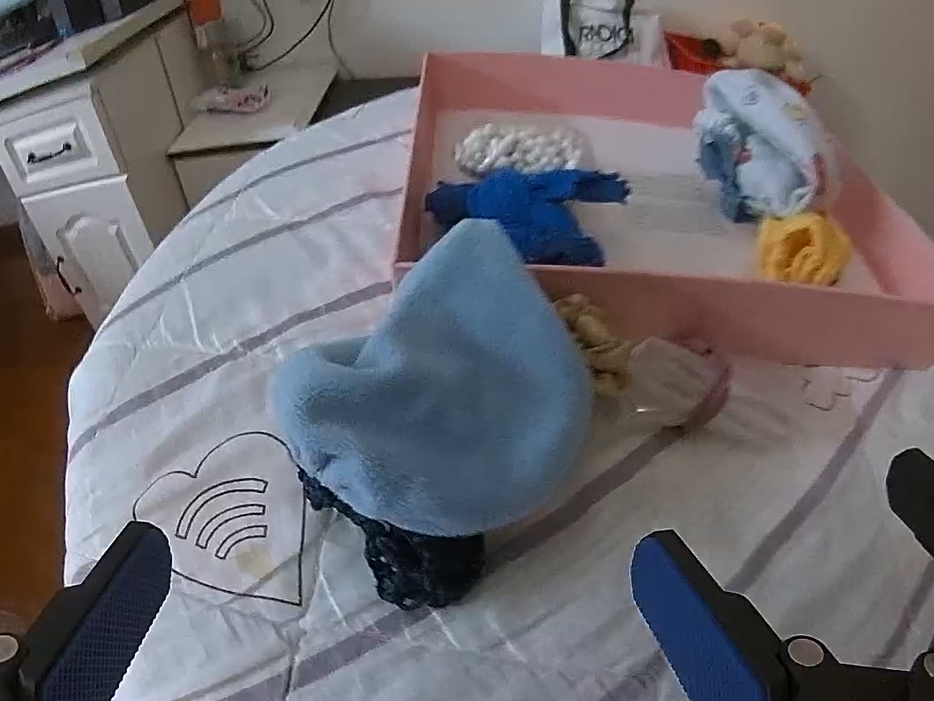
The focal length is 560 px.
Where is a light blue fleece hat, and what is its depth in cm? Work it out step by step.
Location: (447, 424)
Edges: (381, 323), (532, 512)
Apparent size = sqrt((532 - 381)^2 + (512 - 323)^2) = 242 px
Actual size ≈ 8.0 cm
Depth = focal length * actual size / apparent size = 560 * 8.0 / 242 = 18.5 cm
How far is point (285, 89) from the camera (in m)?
1.405
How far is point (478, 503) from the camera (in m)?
0.175
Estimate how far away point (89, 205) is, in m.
1.229
